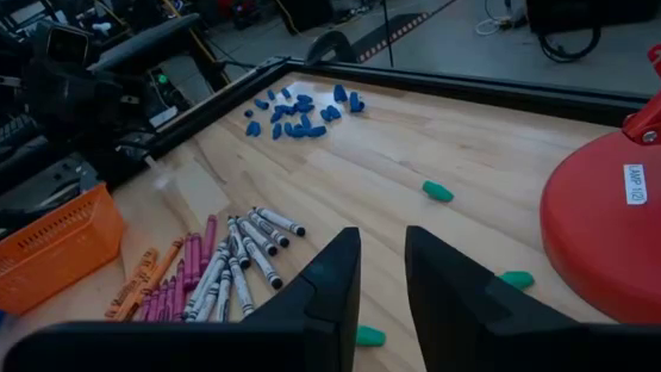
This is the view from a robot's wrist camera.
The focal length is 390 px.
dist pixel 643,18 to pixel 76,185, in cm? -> I get 242.1 cm.
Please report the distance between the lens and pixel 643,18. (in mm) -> About 1816 mm.
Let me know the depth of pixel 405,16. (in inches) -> Estimated at 142.2 in.
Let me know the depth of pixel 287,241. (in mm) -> Approximately 343 mm.
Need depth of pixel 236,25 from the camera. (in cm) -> Its depth is about 592.0 cm.
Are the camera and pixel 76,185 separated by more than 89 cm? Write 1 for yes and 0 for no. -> 0
